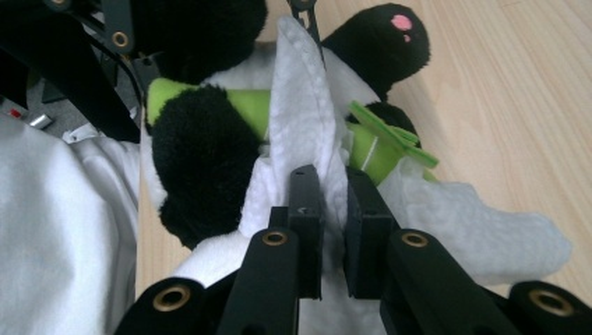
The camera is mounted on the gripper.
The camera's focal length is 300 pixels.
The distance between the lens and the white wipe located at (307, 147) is 3.3 inches.
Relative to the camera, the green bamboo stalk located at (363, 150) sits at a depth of 3.8 inches.
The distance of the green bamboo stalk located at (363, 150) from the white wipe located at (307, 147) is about 0.8 inches.
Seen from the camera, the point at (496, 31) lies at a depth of 9.7 inches.
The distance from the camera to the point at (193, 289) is 2.2 inches.
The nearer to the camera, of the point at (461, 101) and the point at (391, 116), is the point at (391, 116).
